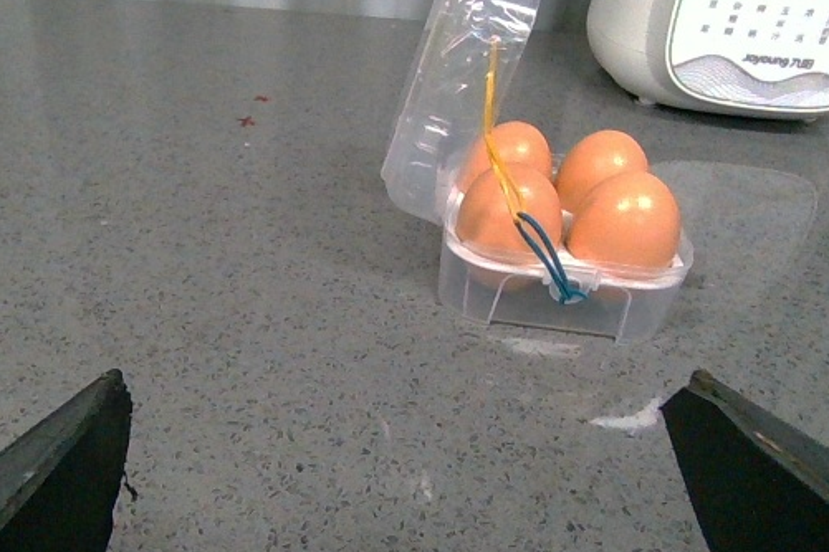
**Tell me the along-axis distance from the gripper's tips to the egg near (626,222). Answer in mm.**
About 147 millimeters, forward only.

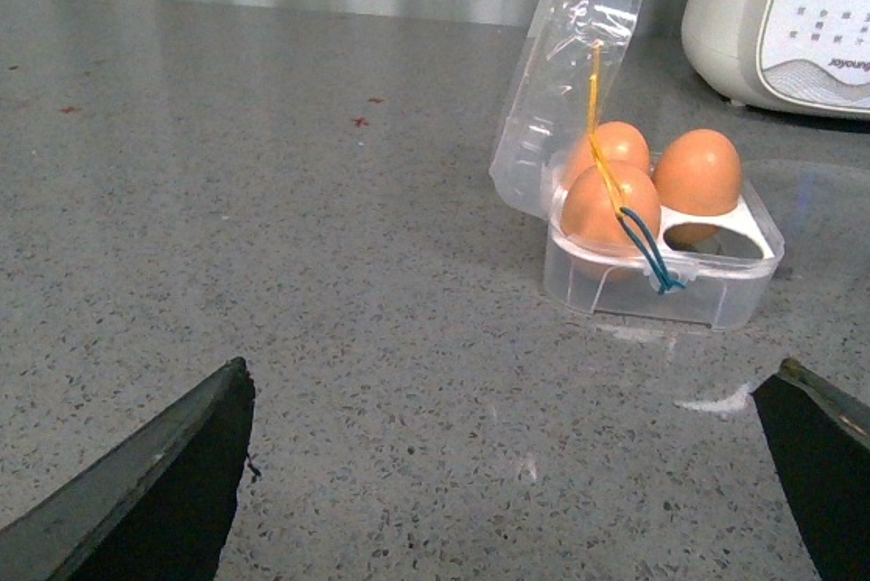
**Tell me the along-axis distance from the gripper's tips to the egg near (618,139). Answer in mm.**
About 203 millimeters, forward only.

